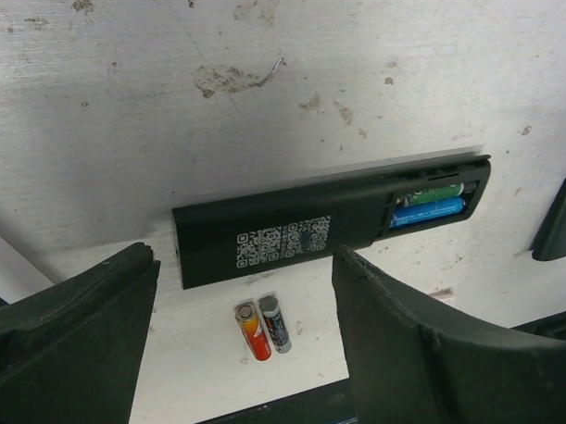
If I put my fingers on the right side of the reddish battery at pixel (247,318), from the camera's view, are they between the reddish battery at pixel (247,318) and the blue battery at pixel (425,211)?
yes

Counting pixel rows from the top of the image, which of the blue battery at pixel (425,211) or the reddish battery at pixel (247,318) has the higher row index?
the reddish battery

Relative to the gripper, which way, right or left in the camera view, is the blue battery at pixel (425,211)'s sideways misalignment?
right

